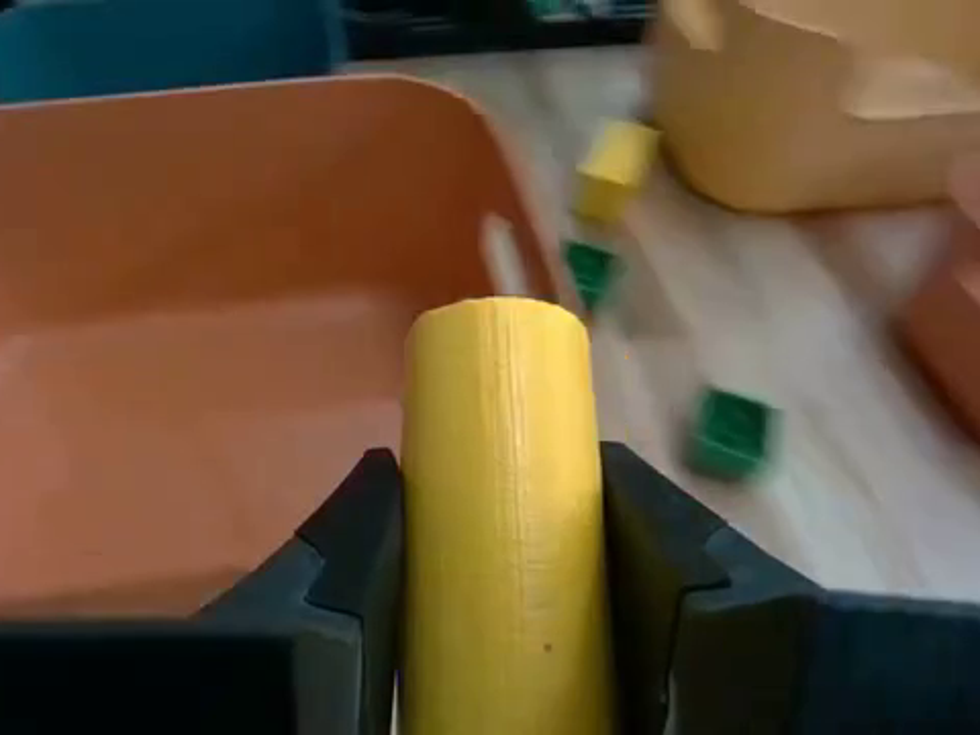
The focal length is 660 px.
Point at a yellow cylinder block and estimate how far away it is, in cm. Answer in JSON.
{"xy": [507, 670], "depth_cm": 7.4}
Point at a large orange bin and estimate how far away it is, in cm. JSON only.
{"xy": [107, 284], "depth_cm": 32.5}
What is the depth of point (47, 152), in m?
0.275
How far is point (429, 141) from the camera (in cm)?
28.8
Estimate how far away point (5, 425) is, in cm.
30.2
